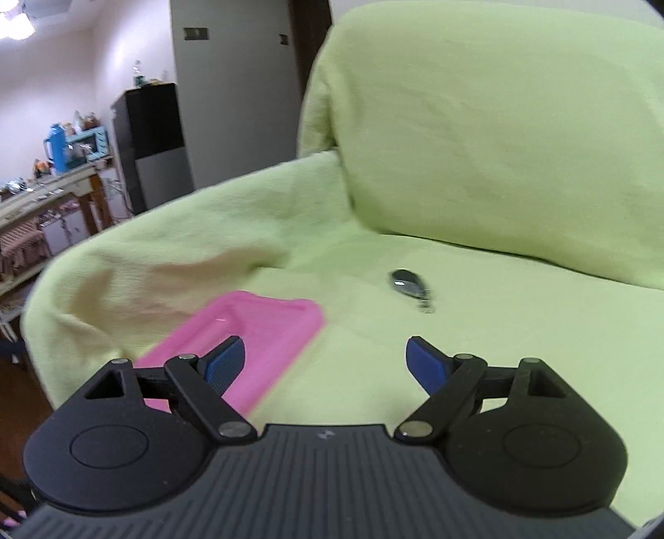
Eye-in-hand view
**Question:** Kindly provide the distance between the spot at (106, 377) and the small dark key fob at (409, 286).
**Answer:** about 35.0 cm

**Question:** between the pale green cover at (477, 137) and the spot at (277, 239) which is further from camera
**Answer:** the spot at (277, 239)

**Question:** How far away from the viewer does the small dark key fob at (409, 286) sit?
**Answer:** about 37.6 cm

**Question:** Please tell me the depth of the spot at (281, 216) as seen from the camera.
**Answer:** about 51.0 cm

